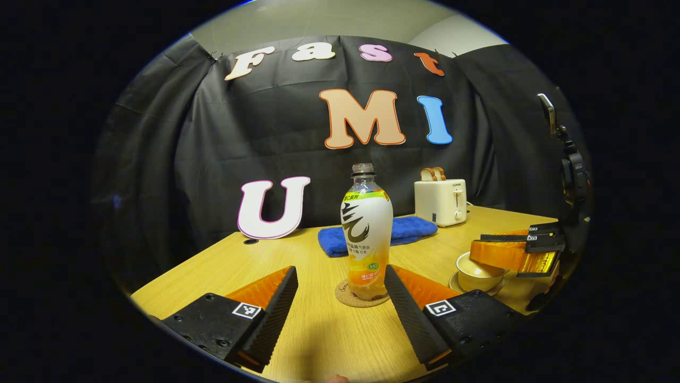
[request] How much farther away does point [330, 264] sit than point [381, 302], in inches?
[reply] 6 inches farther.
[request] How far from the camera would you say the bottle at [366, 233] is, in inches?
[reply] The bottle at [366, 233] sits about 7 inches away.
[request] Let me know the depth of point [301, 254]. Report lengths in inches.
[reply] 15 inches.
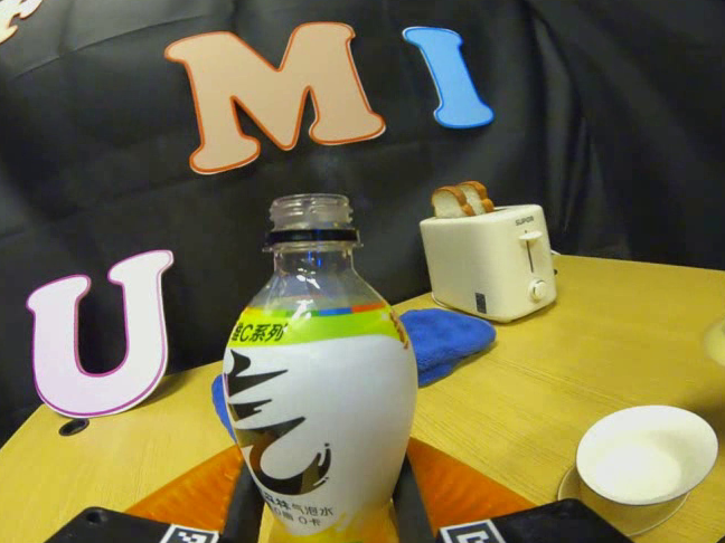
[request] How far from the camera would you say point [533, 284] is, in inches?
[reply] Point [533, 284] sits about 18 inches away.
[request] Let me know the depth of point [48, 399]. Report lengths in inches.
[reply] 14 inches.
